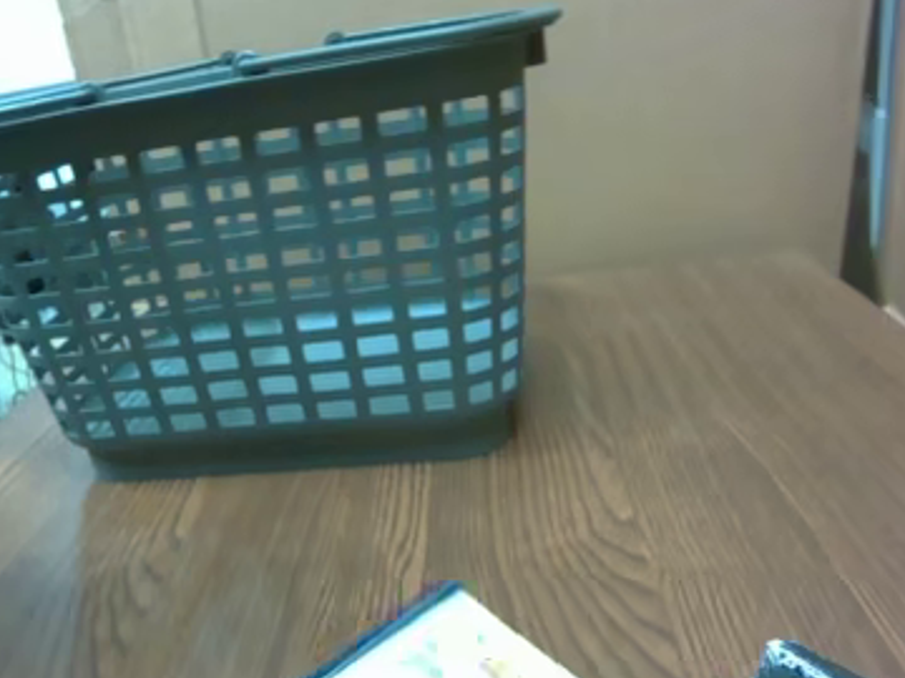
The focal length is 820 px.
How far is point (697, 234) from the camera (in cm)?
91.2
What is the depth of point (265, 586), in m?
0.482
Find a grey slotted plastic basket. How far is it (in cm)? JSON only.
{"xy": [242, 214], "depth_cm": 49.7}
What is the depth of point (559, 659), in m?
0.393
